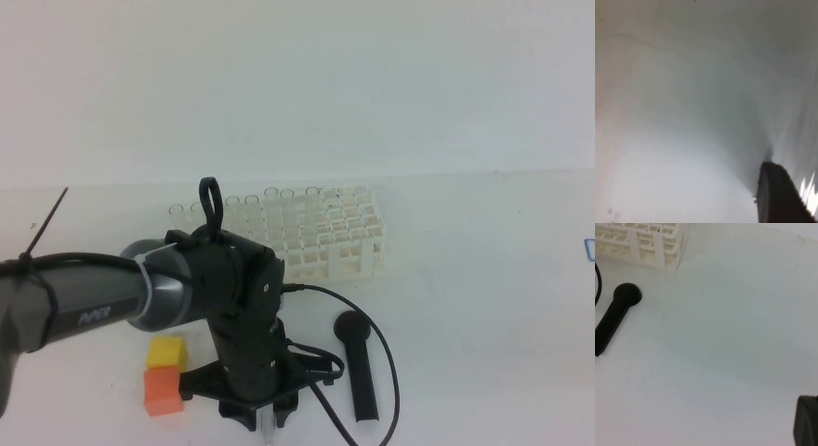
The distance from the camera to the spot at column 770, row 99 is 10.6cm.
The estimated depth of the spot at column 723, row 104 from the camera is 10.6cm.
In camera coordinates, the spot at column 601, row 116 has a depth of 10.7cm.
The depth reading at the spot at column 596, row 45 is 9.7cm.
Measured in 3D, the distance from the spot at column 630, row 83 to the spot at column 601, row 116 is 1.8cm.
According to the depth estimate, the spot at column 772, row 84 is 10.4cm from the camera.
